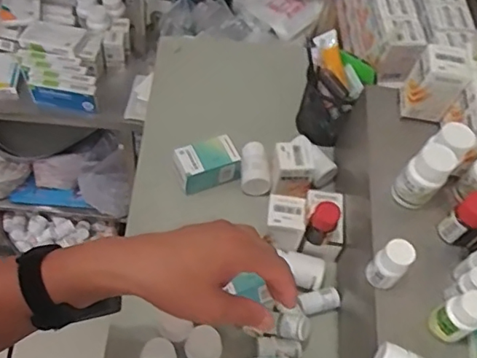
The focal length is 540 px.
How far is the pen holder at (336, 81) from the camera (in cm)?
72.5
